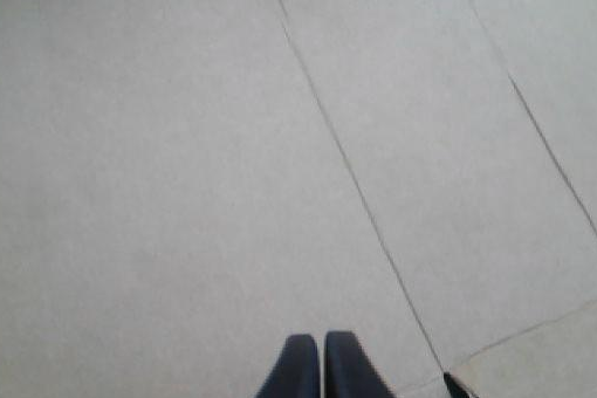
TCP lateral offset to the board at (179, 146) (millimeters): left: 57
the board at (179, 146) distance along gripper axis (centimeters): 13.5
